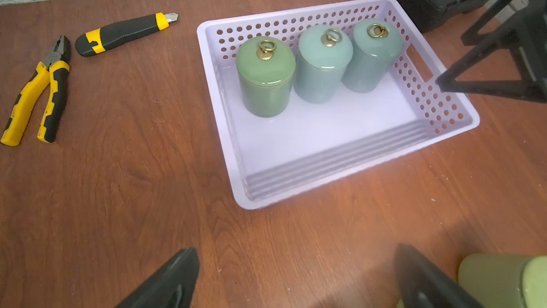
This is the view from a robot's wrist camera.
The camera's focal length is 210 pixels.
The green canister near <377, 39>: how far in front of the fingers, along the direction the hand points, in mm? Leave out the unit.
279
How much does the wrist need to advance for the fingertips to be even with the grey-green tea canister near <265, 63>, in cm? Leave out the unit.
22.2
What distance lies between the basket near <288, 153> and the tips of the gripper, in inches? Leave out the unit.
9.2
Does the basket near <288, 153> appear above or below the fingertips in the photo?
above
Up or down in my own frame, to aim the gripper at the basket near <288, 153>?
down
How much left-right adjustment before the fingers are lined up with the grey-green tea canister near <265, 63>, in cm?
4.2 to the left
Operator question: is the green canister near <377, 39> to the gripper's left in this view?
no
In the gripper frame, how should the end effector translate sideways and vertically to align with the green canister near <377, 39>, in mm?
118 to the right and 60 up
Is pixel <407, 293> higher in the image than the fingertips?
no
